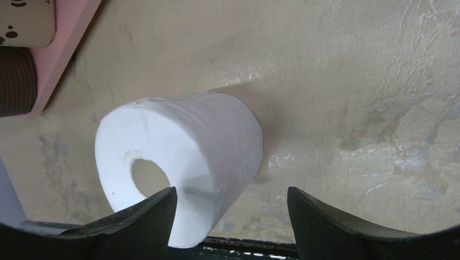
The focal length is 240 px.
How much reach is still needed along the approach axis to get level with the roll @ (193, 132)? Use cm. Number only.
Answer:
2.5
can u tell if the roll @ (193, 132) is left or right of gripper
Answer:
left
